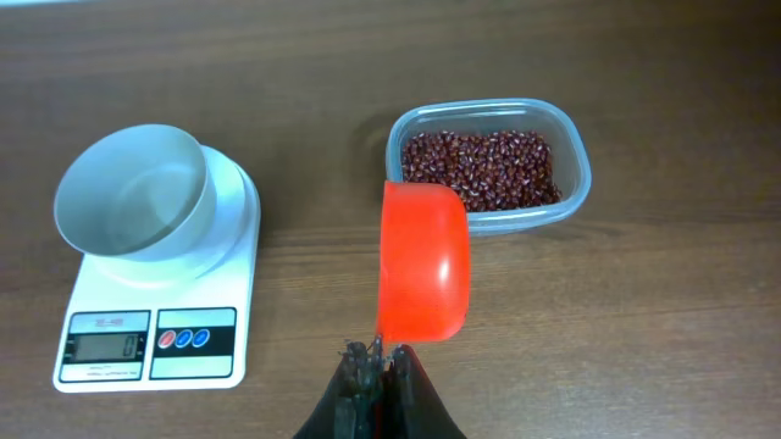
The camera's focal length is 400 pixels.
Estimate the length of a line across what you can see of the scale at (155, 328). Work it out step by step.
True size: about 15.6 cm
Edge pixels: (82, 264), (252, 281)
Size in the image = sqrt((252 - 82)^2 + (281 - 264)^2) = 171 px
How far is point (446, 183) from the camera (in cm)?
33.3
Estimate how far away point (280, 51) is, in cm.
49.4
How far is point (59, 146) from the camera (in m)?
0.439
